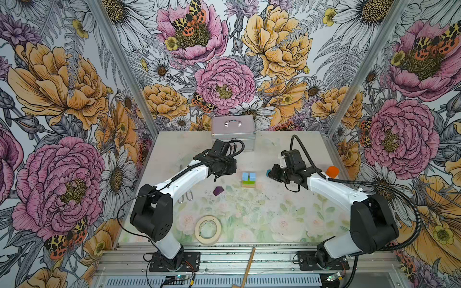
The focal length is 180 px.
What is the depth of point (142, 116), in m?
1.09
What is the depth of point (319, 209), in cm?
90.8
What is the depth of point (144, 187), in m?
0.47
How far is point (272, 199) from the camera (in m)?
0.94
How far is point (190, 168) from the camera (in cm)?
57.3
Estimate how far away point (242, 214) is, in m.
0.88
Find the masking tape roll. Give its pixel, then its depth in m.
(203, 240), 0.777 m
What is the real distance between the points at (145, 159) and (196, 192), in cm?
43.3
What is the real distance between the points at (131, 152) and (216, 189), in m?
0.50
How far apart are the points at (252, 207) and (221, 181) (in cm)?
21.7
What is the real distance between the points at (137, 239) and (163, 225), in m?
0.47
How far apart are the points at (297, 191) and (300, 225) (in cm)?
23.1
